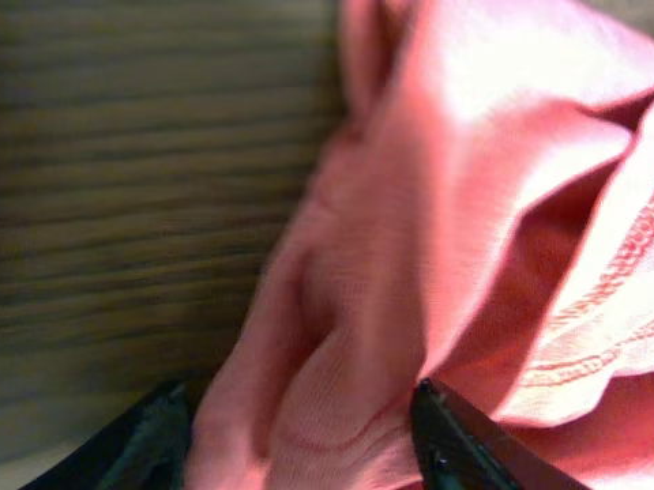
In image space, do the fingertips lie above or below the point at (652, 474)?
Above.
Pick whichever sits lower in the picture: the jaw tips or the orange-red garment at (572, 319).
The jaw tips.
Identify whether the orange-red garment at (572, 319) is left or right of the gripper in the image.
Right.
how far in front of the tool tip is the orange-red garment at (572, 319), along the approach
Approximately 1.2 centimetres.
